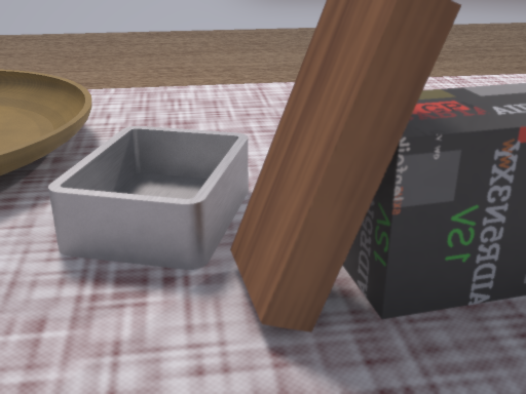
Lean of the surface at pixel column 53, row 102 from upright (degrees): 58°
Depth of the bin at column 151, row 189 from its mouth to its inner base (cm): 2.6 cm
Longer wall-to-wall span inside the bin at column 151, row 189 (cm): 7.9 cm
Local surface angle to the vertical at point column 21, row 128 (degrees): 90°
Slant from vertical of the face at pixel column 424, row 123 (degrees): 90°
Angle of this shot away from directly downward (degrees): 65°
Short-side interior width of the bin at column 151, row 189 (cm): 6.0 cm
